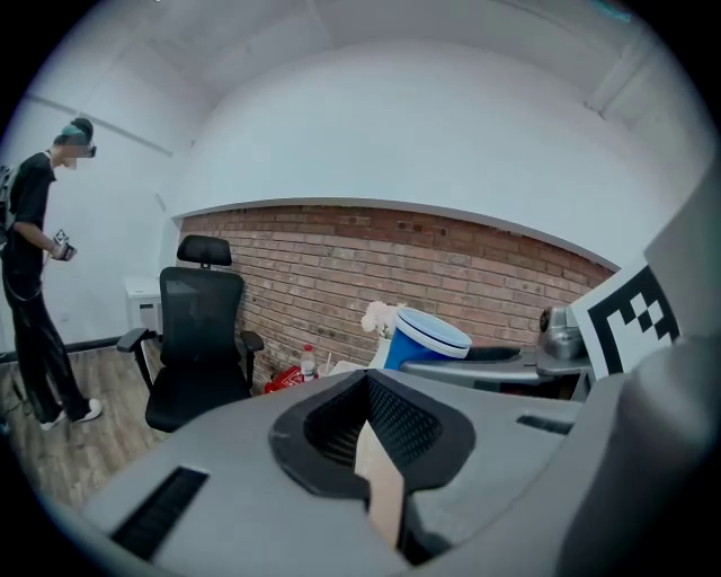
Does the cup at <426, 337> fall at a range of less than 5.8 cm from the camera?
no
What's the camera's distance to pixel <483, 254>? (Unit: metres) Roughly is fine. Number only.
0.68
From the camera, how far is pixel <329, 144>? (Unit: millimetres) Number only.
706
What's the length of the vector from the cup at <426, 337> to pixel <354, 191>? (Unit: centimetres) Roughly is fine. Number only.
73
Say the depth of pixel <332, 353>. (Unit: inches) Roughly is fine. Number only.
34
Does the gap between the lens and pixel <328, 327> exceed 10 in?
yes
